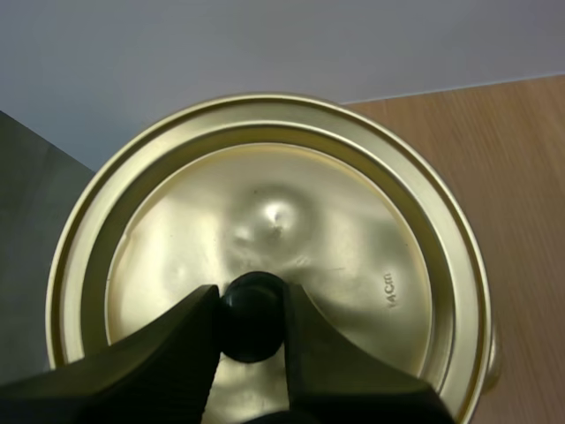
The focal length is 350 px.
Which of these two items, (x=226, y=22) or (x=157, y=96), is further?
(x=157, y=96)

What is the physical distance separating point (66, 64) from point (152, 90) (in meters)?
0.075

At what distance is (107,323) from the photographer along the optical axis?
0.495 feet

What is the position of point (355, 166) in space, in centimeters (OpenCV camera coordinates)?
(2.9, -1.9, 14.9)

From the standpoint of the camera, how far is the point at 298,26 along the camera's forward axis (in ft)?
0.897

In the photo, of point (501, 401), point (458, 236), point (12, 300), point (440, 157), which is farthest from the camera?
point (12, 300)

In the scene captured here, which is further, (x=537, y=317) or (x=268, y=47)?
(x=268, y=47)

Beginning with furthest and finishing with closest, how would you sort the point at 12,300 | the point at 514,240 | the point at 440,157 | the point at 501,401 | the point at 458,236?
the point at 12,300, the point at 440,157, the point at 514,240, the point at 501,401, the point at 458,236

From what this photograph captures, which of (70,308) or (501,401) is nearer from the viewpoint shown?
(70,308)

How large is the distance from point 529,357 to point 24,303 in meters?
1.374

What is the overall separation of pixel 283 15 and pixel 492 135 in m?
0.207

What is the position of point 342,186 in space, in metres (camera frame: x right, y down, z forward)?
(0.023, -0.011, 0.150)

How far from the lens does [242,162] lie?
153 millimetres

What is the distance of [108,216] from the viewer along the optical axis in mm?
148

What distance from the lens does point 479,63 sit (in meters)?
0.304

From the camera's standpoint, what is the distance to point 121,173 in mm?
149

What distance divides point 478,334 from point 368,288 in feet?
0.142

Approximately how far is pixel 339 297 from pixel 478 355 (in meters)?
0.056

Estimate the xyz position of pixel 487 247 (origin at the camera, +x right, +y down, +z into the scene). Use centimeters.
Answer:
(15.5, 2.8, 26.5)

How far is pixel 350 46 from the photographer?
0.954ft

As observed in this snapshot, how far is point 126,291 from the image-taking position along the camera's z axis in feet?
0.499

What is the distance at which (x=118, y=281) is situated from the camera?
0.501 feet

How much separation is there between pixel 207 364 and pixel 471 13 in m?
0.302
